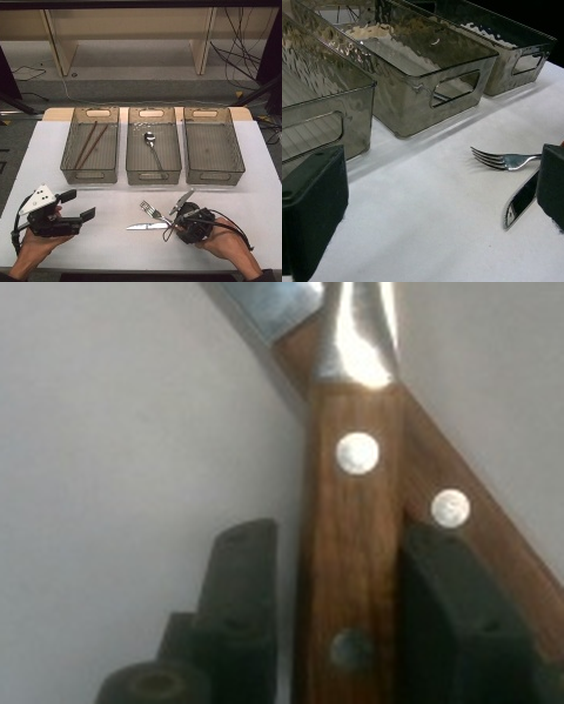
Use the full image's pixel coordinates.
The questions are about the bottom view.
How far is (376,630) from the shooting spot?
83mm

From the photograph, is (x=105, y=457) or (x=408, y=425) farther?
(x=105, y=457)

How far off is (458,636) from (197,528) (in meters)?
0.056

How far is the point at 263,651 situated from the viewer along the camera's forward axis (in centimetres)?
6.8

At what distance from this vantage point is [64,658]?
113 mm

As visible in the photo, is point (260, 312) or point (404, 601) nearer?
point (404, 601)

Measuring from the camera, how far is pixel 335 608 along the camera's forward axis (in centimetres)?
8.3

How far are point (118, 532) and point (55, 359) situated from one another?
1.22 inches

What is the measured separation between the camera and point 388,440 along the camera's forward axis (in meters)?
0.087

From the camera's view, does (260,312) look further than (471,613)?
Yes

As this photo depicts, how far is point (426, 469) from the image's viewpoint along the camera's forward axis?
0.302 ft

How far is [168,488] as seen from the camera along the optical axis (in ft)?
0.376

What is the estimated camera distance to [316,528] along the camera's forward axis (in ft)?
0.280

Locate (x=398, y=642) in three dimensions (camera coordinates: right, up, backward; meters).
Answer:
(0.014, -0.018, -0.083)

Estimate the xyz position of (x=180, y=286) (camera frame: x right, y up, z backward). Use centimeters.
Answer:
(-1.7, 3.5, -11.7)

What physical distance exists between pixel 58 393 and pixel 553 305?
0.085 meters

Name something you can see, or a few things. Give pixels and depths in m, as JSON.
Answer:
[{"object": "fork", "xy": [341, 671], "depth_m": 0.081}]

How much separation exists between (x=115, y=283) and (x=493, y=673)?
87 mm
